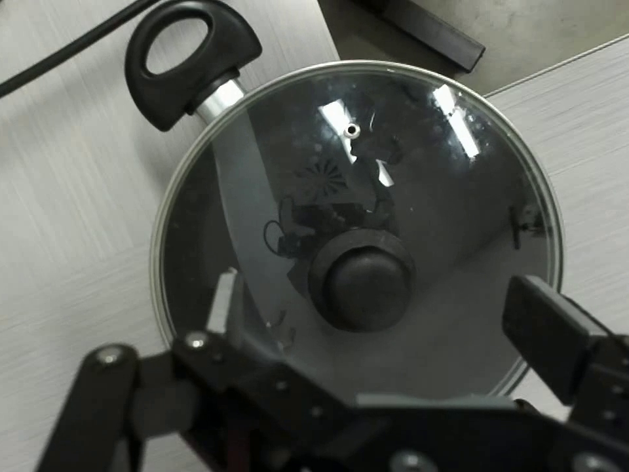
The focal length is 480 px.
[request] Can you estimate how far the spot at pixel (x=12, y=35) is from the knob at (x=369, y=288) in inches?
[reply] approx. 14.0 inches
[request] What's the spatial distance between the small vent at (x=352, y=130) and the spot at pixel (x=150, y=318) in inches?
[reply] approx. 9.8 inches
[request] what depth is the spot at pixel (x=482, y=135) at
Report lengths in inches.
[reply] approx. 11.5 inches
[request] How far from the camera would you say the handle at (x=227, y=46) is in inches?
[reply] approx. 11.2 inches
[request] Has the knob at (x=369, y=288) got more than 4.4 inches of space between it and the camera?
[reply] yes
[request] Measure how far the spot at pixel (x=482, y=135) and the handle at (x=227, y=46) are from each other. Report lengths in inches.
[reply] approx. 6.3 inches
